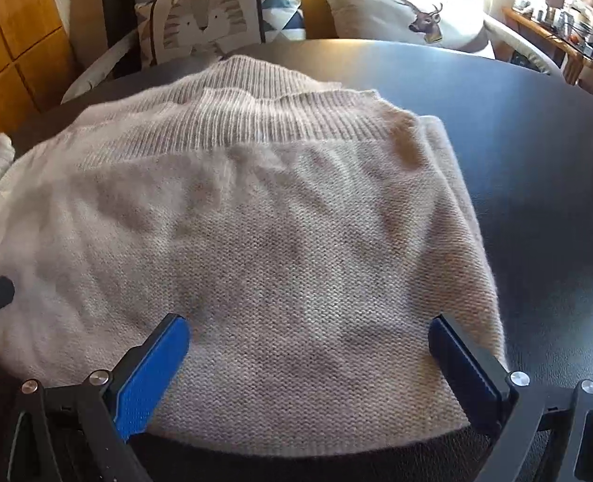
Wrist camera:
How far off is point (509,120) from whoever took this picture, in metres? 0.238 metres.
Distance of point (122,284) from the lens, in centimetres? 13.4 centimetres.
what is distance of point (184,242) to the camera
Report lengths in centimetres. 14.2 centimetres.
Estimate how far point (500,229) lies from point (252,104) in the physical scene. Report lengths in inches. 7.9 inches.
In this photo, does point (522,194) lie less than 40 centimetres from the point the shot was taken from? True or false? True.
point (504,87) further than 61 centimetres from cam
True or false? False.
